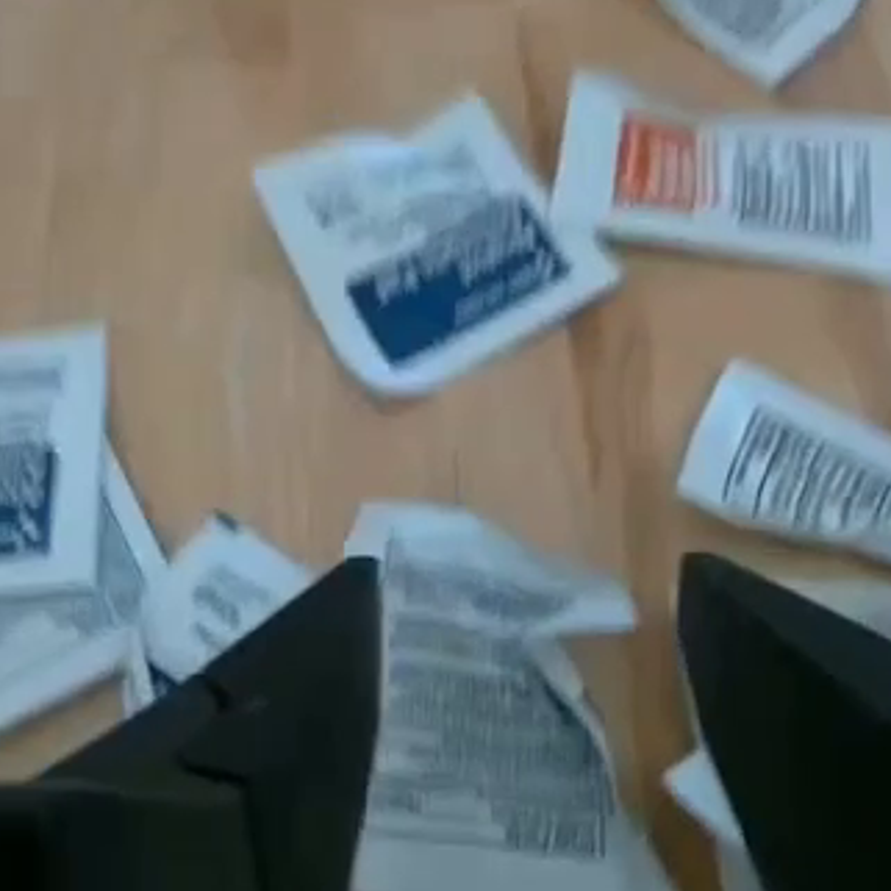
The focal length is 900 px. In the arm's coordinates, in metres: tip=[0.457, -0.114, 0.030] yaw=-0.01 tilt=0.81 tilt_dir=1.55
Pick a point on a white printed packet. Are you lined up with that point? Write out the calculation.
White printed packet: at (800, 473)
Where the gripper would land if lowered straight down: (506, 639)
Error right in the picture ≈ 0.048 m
Error up in the picture ≈ 0.024 m
Picture right, in the arm's axes = (cos(yaw), sin(yaw)) = (cos(-0.01), sin(-0.01)) = (1.000, -0.010)
Picture up, in the arm's axes = (-sin(yaw), cos(yaw)) = (0.010, 1.000)
Move = error right · picture right + error up · picture up = 0.048 · (1.000, -0.010) + 0.024 · (0.010, 1.000) = (0.048, 0.024) m
New position = tip + move = (0.457, -0.114) + (0.048, 0.024) = (0.505, -0.090) m
Distance to move = √(0.048² + 0.024²) = 0.054 m
Lined up (within 0.02 m)? 0.054 ≥ 0.02, so no
